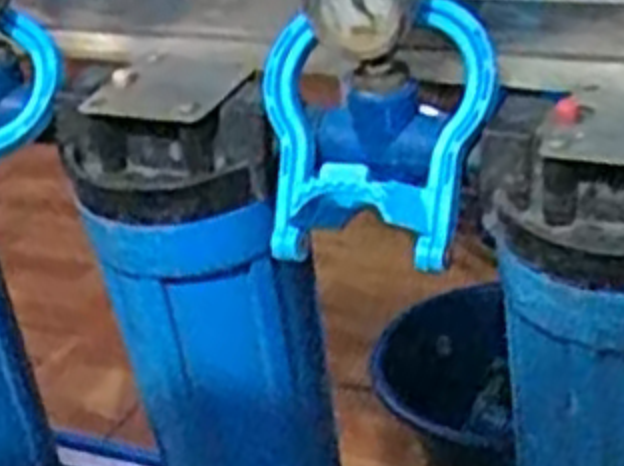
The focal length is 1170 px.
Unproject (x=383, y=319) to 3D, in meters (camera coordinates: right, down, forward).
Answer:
(0.108, 0.131, 1.780)

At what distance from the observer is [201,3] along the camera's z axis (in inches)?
27.40

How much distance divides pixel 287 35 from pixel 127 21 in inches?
7.09

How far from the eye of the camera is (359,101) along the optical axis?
22.90 inches

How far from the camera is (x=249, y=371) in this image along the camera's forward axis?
672 millimetres

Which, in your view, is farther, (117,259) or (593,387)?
(117,259)

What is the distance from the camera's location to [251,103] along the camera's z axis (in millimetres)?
604

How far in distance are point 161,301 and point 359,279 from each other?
1178 mm

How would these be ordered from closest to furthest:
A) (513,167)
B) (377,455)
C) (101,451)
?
(513,167), (101,451), (377,455)

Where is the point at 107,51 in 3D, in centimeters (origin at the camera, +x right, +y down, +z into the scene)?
(-12.2, -10.8, 70.4)

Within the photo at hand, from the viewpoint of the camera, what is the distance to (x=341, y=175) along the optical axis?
54.6cm

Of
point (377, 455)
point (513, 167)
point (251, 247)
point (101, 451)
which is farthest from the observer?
point (377, 455)

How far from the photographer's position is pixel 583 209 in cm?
52.9

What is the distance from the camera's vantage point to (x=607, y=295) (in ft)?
1.653

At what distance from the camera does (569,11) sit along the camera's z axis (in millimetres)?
606

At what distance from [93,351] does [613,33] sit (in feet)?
4.433

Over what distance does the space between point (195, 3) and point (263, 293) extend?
181 millimetres

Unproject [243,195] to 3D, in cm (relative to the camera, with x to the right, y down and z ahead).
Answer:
(-3.6, -2.0, 61.1)

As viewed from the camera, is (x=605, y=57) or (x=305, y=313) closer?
(x=605, y=57)

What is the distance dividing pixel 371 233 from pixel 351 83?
1223 mm

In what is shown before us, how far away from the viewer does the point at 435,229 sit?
546 millimetres

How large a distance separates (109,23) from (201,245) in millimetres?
188
